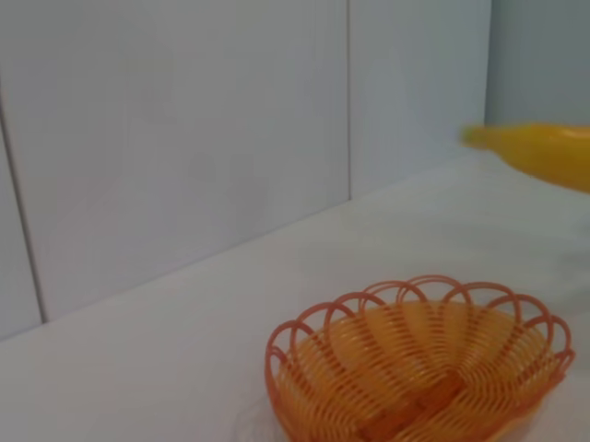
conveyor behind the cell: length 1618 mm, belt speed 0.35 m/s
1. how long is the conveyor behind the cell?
The conveyor behind the cell is 1618 mm long.
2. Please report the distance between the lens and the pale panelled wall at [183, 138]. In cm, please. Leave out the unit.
48.9
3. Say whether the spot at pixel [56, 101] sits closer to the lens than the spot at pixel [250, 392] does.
No.
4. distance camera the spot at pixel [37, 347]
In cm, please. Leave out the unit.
40.7
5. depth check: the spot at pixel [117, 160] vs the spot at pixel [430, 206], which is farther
spot at pixel [430, 206]
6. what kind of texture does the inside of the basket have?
woven, wicker-like strands
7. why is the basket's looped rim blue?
it's not blue, it's orange-red
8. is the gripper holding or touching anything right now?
I can't tell, because no gripper fingers are clearly visible and the blurry yellow object at the right edge is cut off by the frame.
